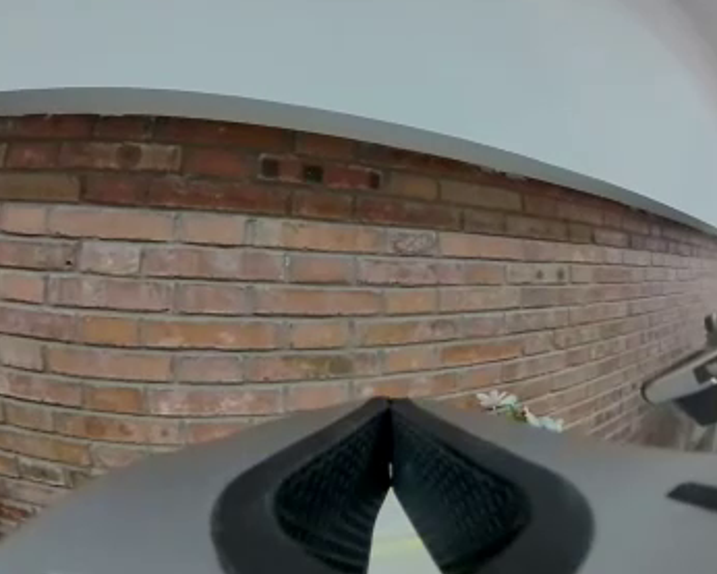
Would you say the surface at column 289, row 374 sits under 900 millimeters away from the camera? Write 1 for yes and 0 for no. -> 1
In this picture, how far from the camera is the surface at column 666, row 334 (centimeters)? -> ~98.8 centimeters
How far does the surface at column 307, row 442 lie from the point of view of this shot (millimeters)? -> ~80 millimeters
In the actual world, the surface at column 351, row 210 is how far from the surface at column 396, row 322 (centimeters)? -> ~23.4 centimeters
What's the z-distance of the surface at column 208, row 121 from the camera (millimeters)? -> ~480 millimeters
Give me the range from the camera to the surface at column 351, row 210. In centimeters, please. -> ~56.9 centimeters
